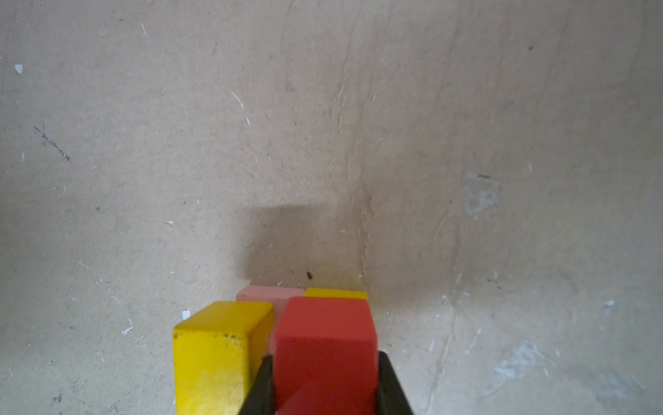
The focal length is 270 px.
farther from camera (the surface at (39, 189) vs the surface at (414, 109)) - the surface at (39, 189)
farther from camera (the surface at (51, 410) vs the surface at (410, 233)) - the surface at (51, 410)
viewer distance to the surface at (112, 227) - 14.2 centimeters
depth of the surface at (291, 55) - 13.2 centimeters
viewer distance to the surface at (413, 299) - 12.5 centimeters
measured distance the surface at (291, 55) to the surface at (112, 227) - 12.8 centimeters
